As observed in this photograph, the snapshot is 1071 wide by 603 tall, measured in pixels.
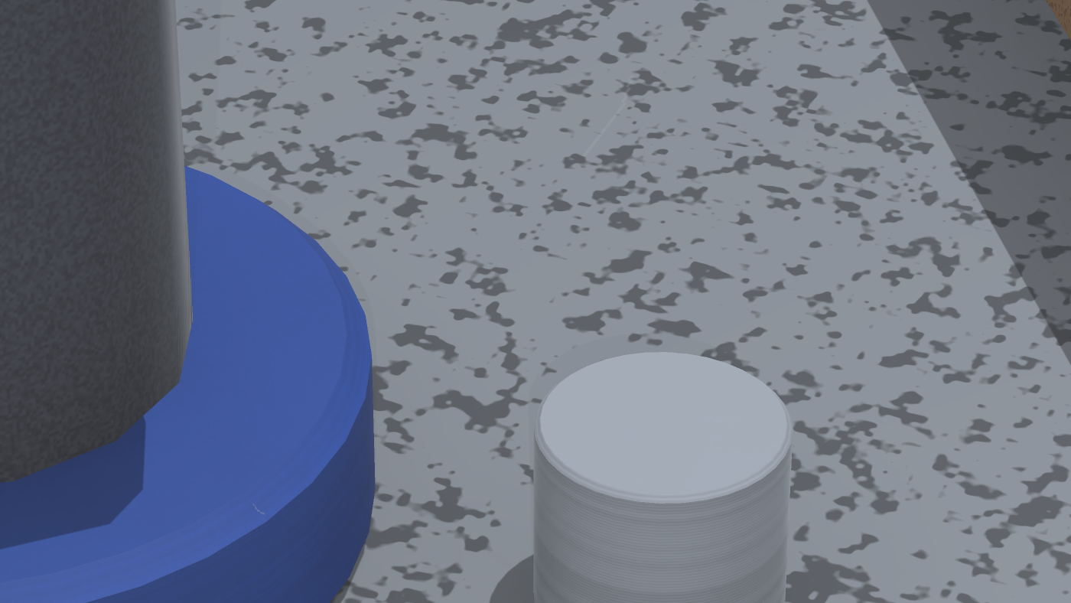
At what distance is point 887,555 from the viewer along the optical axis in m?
0.664

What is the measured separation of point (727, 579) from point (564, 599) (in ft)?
0.088

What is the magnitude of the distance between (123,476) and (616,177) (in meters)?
0.169

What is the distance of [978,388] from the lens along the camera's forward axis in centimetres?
70.5

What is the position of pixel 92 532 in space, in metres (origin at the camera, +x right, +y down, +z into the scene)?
(-0.067, 0.035, 0.611)

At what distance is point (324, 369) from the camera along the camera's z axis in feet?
2.124

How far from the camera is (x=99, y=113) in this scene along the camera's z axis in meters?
0.600

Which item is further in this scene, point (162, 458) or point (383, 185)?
point (383, 185)

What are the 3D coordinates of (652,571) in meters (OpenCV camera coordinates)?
(0.018, 0.042, 0.626)

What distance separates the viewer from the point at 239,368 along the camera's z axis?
64.8 centimetres

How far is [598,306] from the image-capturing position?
2.383ft

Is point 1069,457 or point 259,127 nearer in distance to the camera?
point 1069,457

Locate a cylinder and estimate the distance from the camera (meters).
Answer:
(661,484), 0.621 meters

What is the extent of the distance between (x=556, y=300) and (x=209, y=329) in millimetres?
91

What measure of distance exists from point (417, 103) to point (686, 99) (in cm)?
5.3

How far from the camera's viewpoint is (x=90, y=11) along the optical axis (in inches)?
23.21

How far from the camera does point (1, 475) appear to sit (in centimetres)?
62.1
